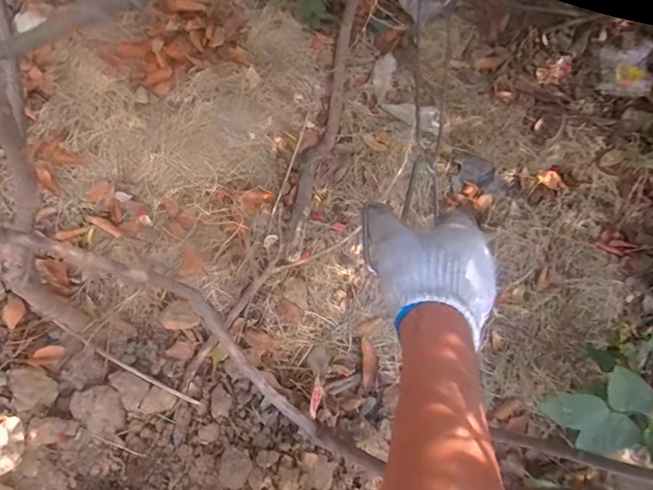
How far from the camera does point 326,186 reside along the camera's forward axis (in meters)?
0.73

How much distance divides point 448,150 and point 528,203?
15.0cm

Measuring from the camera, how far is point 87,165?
69.1cm

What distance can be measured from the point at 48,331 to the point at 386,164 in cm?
58.7

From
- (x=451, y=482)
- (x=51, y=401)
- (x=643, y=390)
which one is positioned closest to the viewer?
(x=451, y=482)

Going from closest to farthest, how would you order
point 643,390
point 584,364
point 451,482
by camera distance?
point 451,482 < point 643,390 < point 584,364

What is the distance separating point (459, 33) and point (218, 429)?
76.5 cm

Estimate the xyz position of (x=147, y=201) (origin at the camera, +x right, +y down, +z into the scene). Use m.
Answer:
(-0.292, -0.070, 0.707)

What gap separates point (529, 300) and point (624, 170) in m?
0.26

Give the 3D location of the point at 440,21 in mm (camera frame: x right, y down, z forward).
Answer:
(192, -382, 793)

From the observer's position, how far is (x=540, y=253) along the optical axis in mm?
720

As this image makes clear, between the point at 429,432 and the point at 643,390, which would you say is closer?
the point at 429,432

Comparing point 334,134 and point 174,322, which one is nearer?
point 174,322

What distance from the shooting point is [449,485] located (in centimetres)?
23.5

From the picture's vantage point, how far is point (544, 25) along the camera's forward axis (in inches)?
31.87

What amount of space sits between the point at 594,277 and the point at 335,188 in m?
0.41

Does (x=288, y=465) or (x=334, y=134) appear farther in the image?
(x=334, y=134)

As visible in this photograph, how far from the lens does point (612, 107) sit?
783 millimetres

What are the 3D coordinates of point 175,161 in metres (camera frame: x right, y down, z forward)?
(-0.243, -0.134, 0.704)

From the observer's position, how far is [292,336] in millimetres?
680

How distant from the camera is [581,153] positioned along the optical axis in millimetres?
757

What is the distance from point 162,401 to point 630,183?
2.579ft

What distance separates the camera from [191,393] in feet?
2.15
